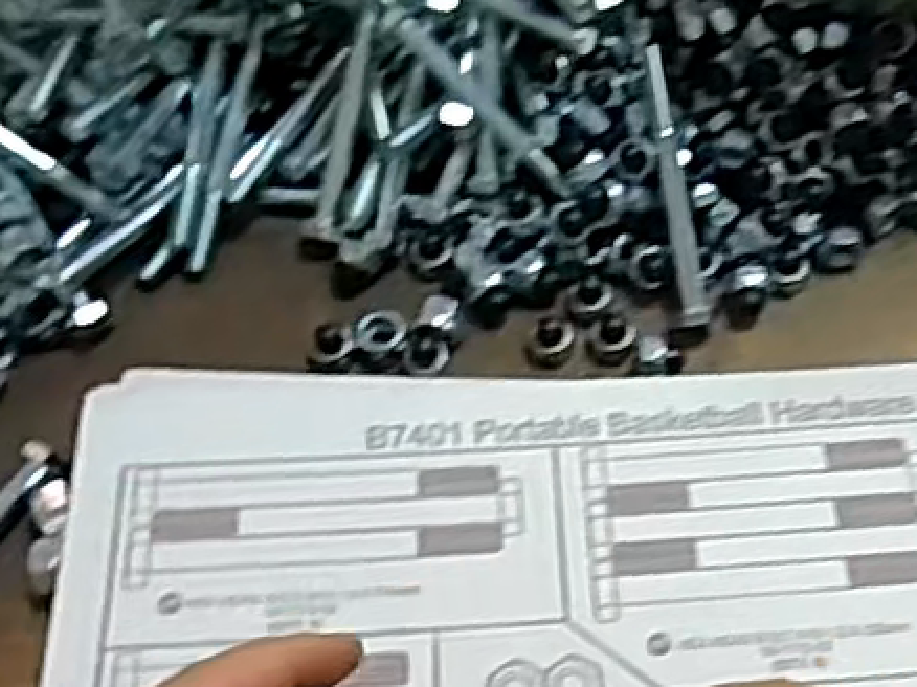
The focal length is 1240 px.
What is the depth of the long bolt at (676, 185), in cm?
46.9
